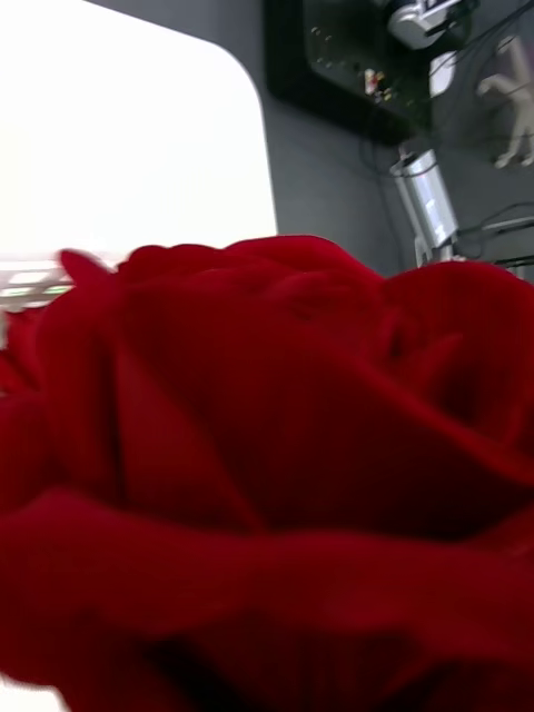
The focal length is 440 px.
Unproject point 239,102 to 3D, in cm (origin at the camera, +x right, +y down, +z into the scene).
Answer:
(-1.9, -22.9, 39.1)

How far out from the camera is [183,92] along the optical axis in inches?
13.92

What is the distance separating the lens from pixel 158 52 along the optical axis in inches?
13.35

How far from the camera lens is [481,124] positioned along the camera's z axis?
2.423 meters

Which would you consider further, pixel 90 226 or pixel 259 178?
pixel 259 178

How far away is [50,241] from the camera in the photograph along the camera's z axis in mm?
288

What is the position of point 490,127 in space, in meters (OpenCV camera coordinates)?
(1.301, -1.311, 2.460)

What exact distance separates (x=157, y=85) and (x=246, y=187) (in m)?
0.106

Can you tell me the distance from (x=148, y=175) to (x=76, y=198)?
6.2cm

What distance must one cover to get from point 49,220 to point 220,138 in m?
0.170

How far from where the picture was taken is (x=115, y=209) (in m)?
0.316

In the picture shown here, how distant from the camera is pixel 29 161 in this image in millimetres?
281

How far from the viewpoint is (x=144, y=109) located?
13.07 inches

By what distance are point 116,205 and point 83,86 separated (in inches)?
3.25

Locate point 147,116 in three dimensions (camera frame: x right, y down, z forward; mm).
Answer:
(-88, -186, 334)

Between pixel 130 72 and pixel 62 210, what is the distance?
124 millimetres

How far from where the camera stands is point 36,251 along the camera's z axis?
0.281 meters

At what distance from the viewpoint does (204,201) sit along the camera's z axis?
36.5 centimetres

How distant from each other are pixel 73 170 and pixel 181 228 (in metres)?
0.088

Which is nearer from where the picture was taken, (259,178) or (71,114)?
(71,114)
